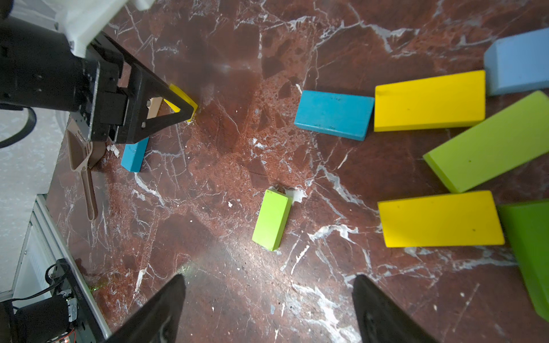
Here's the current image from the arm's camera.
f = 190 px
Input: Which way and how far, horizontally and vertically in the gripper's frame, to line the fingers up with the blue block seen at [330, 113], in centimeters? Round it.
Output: right 5 centimeters, up 6 centimeters
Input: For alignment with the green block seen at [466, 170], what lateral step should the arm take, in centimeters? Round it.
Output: right 12 centimeters
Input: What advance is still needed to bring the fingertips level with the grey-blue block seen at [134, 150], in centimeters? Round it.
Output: 21 centimeters
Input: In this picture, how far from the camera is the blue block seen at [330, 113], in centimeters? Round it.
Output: 16 centimeters
